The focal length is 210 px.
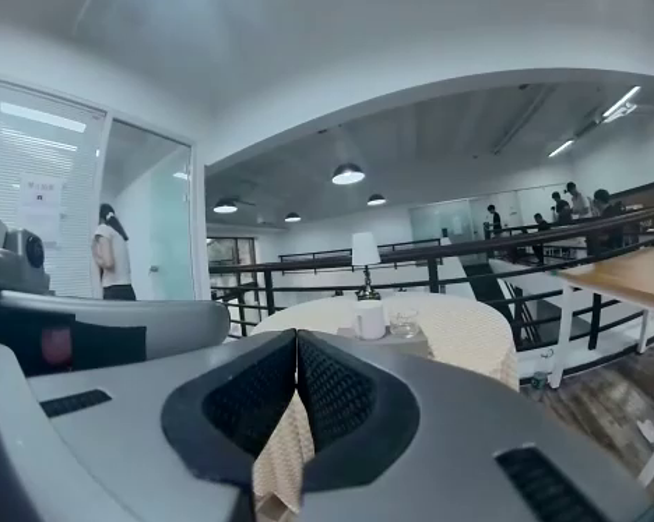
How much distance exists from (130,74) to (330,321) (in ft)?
8.535

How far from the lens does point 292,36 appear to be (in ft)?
4.453

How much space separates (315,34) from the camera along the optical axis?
134.4cm

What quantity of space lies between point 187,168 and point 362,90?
179.6 centimetres

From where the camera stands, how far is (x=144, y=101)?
1142mm

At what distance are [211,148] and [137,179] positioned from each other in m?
0.879

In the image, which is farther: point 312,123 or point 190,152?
point 190,152

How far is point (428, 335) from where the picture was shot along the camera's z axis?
2.129ft

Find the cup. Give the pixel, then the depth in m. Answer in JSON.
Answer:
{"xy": [371, 320], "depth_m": 0.534}

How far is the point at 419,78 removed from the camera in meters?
1.101

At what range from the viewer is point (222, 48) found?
1347 mm

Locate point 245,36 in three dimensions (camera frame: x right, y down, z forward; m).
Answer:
(-0.769, -2.234, 1.290)

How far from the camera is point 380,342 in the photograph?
0.522 m

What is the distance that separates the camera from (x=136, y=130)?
1.147 metres

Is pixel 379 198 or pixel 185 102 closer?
pixel 185 102

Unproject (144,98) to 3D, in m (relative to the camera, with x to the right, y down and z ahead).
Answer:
(-1.651, -1.446, 1.133)

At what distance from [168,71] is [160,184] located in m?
1.288

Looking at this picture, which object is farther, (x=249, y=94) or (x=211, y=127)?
(x=211, y=127)
